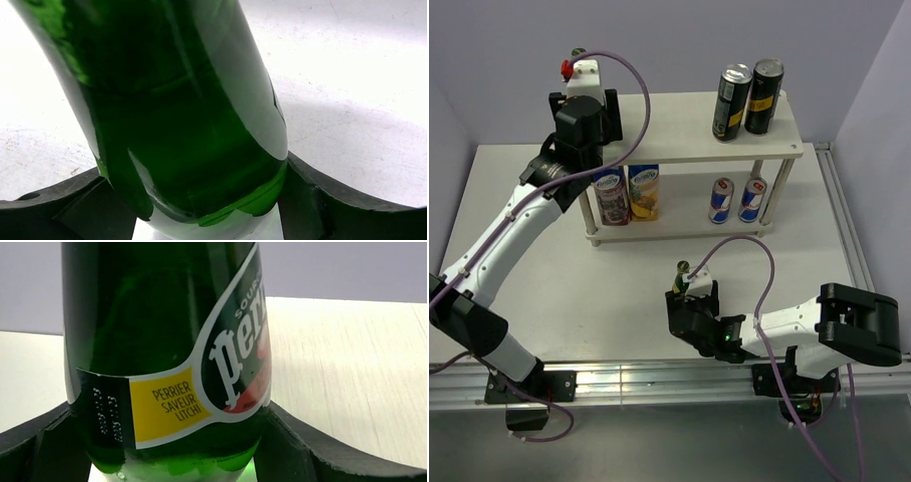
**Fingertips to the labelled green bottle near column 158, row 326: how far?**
6.9 cm

